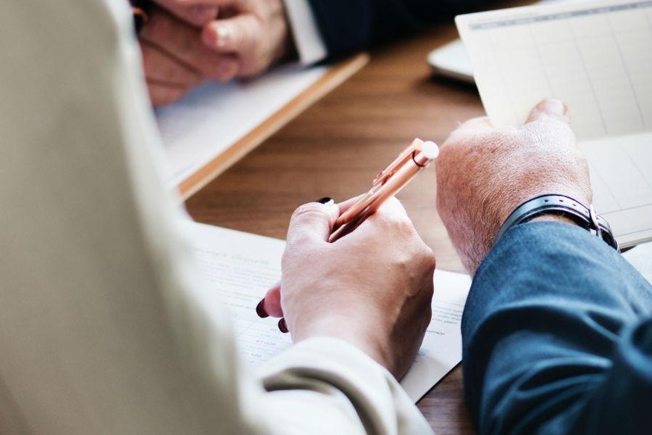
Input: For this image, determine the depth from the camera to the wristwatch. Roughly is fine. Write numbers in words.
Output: Seventy-six centimetres.
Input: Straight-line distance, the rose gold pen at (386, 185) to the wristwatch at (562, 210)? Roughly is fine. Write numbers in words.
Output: Eleven centimetres.
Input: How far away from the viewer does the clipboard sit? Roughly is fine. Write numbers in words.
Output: One hundred nine centimetres.
